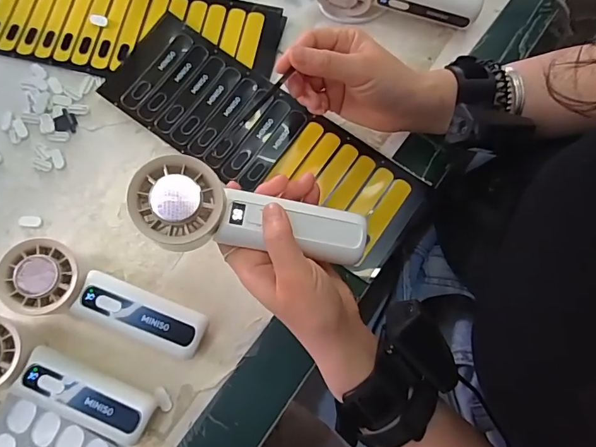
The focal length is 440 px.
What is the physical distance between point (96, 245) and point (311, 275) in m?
0.219

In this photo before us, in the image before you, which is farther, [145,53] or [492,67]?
[145,53]

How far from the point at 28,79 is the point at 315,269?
35.5cm

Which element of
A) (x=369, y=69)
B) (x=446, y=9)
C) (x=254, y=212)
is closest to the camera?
(x=254, y=212)

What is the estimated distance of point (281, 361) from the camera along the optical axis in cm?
36.4

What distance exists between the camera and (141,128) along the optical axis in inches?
16.38

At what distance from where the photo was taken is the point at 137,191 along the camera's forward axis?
10.76 inches

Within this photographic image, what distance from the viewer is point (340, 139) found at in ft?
1.342

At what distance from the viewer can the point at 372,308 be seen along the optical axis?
0.497 m

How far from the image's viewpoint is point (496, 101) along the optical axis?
0.368 meters

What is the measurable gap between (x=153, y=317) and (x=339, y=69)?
0.772 ft

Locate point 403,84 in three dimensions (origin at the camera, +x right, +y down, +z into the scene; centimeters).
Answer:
(8.1, -10.6, 33.3)

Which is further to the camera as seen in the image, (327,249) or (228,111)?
(228,111)

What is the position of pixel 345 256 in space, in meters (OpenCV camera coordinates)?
(0.033, 0.023, 0.300)

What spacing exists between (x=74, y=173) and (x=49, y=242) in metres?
0.092

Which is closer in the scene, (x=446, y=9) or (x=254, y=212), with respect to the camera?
(x=254, y=212)

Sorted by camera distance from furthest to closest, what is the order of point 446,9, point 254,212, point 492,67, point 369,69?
point 446,9, point 492,67, point 369,69, point 254,212

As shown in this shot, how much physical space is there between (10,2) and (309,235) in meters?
0.418

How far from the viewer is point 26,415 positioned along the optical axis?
35.9 centimetres

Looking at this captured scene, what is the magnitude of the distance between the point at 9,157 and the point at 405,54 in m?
0.393

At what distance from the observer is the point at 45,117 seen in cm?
41.9

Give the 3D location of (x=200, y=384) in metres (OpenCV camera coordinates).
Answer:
(-0.080, 0.133, 0.363)

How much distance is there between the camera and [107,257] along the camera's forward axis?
389 millimetres
